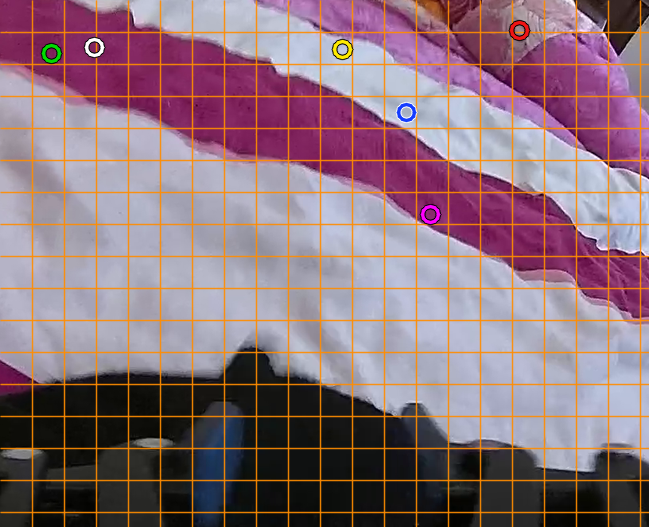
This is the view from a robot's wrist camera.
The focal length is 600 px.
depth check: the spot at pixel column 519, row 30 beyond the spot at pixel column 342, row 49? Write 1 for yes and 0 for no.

1

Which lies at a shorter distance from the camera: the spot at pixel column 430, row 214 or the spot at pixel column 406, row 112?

The spot at pixel column 430, row 214

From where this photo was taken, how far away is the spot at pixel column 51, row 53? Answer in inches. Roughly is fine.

Around 14 inches

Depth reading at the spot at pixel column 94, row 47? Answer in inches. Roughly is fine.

Around 15 inches

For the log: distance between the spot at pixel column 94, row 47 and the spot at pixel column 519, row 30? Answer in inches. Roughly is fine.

Around 31 inches

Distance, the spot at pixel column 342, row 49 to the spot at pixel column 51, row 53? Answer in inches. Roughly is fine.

Around 13 inches

